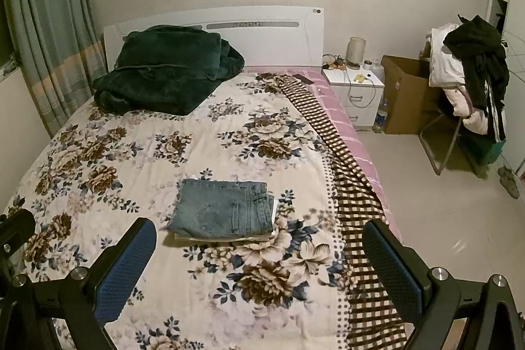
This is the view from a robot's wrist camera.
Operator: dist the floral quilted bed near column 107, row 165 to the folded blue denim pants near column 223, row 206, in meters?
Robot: The distance is about 0.695 meters.
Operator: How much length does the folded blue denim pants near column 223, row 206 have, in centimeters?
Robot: Roughly 35.4 centimeters at its longest.
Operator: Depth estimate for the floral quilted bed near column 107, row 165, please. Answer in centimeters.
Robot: About 109.4 centimeters from the camera.
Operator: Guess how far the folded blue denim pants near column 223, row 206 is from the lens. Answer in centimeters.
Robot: I'd estimate 85.3 centimeters.
